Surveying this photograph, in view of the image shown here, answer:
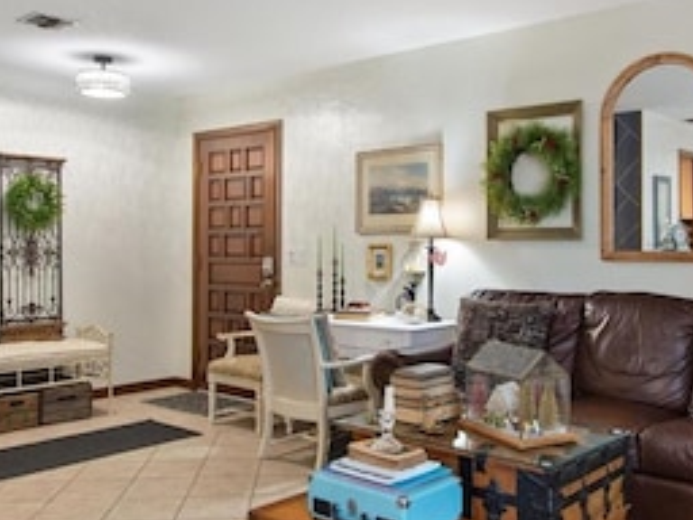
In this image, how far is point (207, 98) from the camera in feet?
22.5

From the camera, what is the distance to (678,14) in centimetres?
404

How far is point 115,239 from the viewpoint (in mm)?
6779

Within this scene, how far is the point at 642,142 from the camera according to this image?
4.21 meters

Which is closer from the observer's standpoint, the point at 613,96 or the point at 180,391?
the point at 613,96

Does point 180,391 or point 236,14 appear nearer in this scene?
point 236,14

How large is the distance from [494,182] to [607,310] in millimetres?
1122

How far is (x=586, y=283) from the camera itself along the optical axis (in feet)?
14.6

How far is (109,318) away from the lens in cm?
677

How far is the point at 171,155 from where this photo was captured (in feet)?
23.4

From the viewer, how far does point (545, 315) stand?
13.7 ft

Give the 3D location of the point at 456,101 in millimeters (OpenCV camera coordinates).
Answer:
(733, -1049, 5051)

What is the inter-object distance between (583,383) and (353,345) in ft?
5.11

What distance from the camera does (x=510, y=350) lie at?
2.77 metres

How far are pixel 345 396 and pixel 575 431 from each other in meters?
2.02

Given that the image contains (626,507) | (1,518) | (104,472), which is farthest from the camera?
(104,472)

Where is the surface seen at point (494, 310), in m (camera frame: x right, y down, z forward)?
(0.84, 0.28, 4.36)

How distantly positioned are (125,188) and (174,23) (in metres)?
2.47

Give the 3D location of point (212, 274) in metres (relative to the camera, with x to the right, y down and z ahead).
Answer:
(-1.16, 0.12, 6.89)

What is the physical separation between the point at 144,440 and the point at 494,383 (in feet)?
10.3

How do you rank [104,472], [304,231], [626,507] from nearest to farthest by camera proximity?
1. [626,507]
2. [104,472]
3. [304,231]

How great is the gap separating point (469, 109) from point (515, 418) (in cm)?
281
